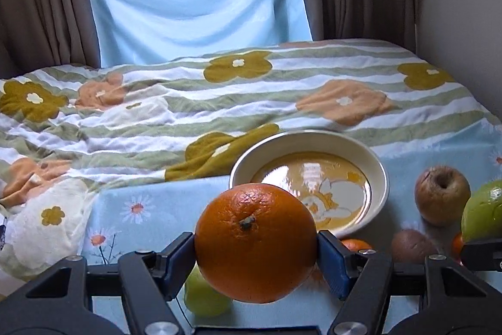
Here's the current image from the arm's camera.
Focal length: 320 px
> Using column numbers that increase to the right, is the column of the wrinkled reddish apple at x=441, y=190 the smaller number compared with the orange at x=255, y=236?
no
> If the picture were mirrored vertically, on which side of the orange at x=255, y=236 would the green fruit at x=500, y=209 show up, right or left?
right
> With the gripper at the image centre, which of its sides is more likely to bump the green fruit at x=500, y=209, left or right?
right
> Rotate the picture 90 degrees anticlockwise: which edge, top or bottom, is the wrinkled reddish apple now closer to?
top
